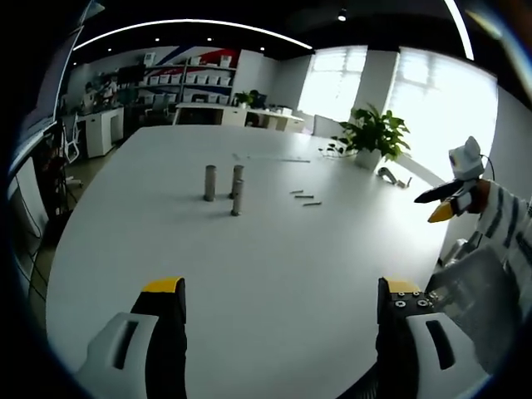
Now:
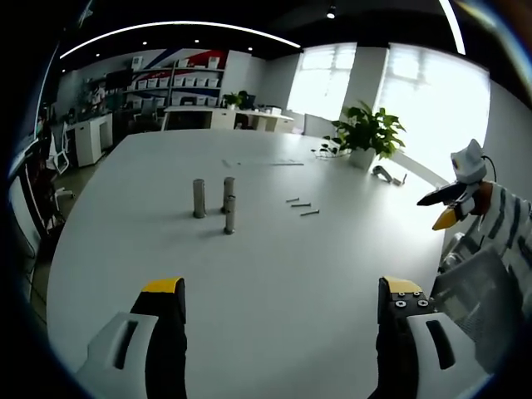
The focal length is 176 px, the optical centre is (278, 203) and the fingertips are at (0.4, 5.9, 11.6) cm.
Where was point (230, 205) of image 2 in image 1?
[239, 188]
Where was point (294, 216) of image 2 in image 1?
[298, 207]
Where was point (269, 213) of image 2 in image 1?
[275, 204]
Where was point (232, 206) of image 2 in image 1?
[240, 189]
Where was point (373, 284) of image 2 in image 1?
[374, 282]
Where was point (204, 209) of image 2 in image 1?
[213, 193]
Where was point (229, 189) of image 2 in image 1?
[238, 176]
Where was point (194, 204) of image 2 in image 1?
[205, 188]
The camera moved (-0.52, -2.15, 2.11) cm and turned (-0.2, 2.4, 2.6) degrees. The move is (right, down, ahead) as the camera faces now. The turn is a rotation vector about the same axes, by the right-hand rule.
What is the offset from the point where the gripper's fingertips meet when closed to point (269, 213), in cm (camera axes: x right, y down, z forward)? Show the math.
In image 1: (275, 204)
Lens distortion: small
Without the rotation = (275, 204) rotated by (0.2, -2.4, -2.6) degrees = (268, 204)
Parallax in y = 204 - 213 = -9 px, too small to triangulate
Depth by eye ~ 34.3 cm
Right of the camera = (x - centre x) * depth / focal length = (269 - 278) * 34.3 / 176 = -1.8 cm
Down from the camera = (y - centre y) * depth / focal length = (213 - 203) * 34.3 / 176 = 1.9 cm
From the fingertips = (right, down, depth) - fingertips = (-1.8, 1.9, 34.3) - (0.4, 5.9, 11.6) = (-2.2, -4.0, 22.7) cm
Is that point where the fingertips would close? no
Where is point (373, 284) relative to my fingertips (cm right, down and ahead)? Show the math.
In image 1: (374, 282)
Lens distortion: too large to triangulate
Depth by eye ~ 23.1 cm
Right of the camera ~ 15.3 cm
Down from the camera ~ 13.1 cm
From the fingertips = (right, down, depth) - fingertips = (15.3, 13.1, 23.1) - (0.4, 5.9, 11.6) = (14.9, 7.2, 11.5) cm
Is that point where the fingertips would close? no
